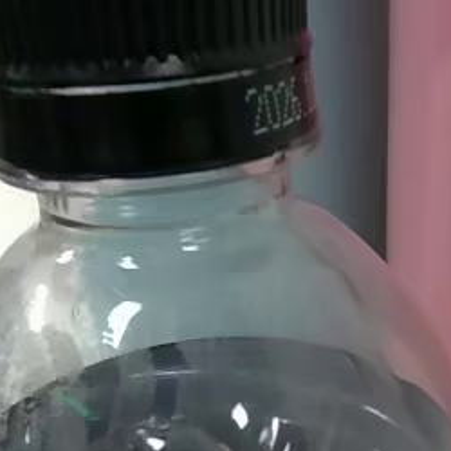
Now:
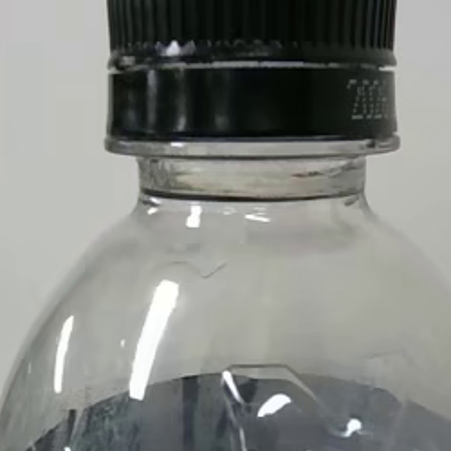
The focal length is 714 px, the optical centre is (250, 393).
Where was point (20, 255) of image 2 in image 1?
out of view
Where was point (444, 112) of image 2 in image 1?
out of view
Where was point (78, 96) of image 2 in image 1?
out of view
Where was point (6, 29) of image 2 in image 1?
out of view
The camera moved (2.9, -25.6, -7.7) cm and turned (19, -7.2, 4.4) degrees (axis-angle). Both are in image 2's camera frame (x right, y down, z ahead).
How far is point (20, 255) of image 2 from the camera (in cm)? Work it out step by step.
Same point in image 1: out of view, so can't triangulate
Estimated depth ≈ 57.5 cm
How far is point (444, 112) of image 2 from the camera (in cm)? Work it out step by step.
Same point in image 1: out of view, so can't triangulate
Estimated depth ≈ 28.8 cm
